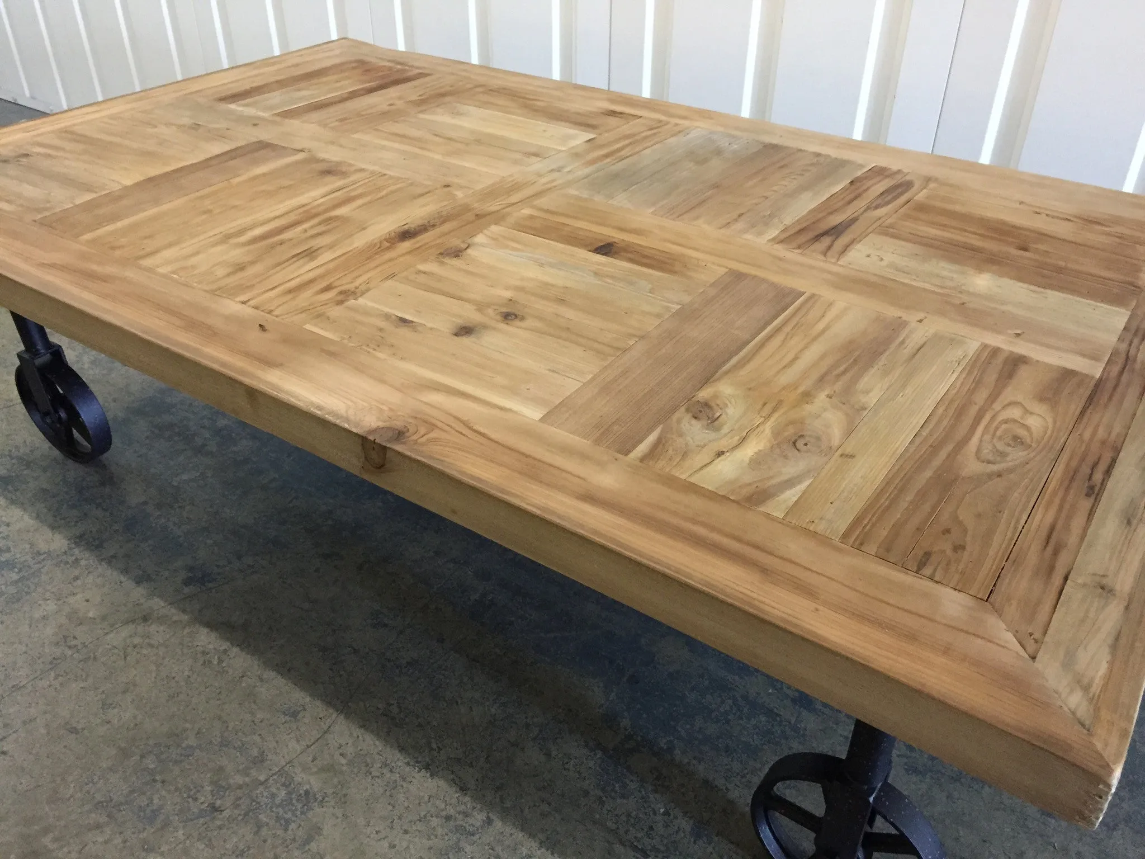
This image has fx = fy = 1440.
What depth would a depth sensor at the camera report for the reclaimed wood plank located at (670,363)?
1153 millimetres
